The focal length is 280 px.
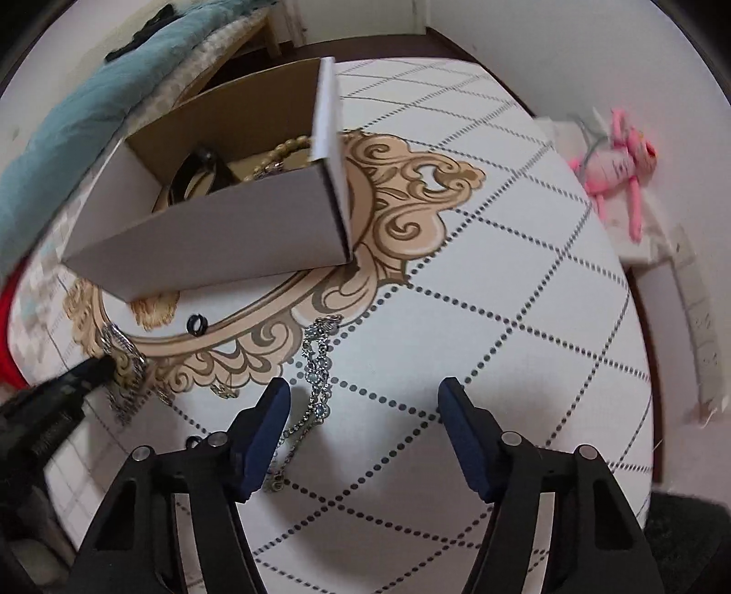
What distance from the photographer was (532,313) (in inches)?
5.05

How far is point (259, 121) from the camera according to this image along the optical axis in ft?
0.517

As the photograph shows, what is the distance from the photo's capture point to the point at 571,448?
10.2 centimetres

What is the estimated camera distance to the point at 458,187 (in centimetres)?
15.8

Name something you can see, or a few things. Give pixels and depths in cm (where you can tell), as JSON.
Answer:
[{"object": "box", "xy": [219, 233], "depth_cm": 10.7}, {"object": "pink plush toy", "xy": [612, 160]}, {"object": "black ring", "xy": [198, 326]}, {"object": "thin sparkling chain", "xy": [318, 366]}, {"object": "table", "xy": [503, 320], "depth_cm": 12.9}]

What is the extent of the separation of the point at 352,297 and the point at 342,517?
0.108 m

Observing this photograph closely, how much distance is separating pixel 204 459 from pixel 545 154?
27.4 cm

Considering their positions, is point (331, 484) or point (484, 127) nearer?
point (331, 484)

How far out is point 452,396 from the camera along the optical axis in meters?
0.096

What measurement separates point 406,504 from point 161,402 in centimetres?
14.6

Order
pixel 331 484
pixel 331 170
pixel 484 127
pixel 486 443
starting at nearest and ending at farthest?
pixel 486 443 → pixel 331 170 → pixel 331 484 → pixel 484 127

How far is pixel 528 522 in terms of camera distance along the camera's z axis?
0.132 feet

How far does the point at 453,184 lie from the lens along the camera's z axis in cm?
15.9

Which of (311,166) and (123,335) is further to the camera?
(123,335)

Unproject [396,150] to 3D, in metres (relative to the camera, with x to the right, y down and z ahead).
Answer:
(0.023, -0.112, 0.174)

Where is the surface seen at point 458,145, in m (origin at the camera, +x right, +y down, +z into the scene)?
(0.069, -0.120, 0.172)

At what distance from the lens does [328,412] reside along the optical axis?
0.402 feet
